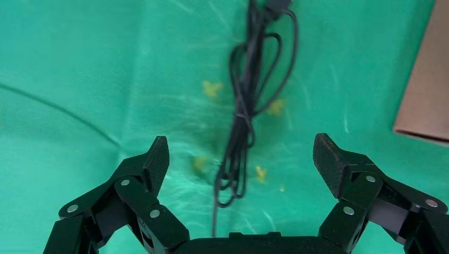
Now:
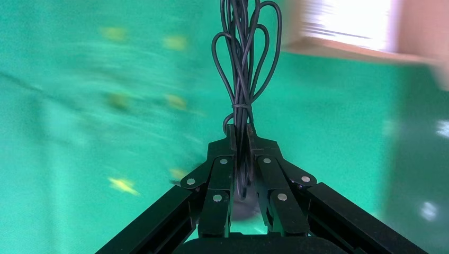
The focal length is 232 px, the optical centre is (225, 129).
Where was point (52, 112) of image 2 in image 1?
hidden
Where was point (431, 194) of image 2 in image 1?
out of view
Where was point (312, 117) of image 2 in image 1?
hidden
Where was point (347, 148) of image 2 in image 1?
out of view
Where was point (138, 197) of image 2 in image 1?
out of view
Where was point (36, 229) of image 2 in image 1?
out of view
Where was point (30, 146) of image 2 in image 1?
hidden
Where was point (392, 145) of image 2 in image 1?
out of view
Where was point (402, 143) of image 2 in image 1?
out of view
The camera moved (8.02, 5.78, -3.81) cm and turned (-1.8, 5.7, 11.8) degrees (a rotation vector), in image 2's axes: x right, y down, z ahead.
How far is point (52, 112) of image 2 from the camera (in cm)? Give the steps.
Match in image 1: hidden, so can't triangulate
Estimated depth ~ 21.0 cm
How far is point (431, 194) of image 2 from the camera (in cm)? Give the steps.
Match in image 1: out of view, so can't triangulate
Estimated depth ~ 36.3 cm
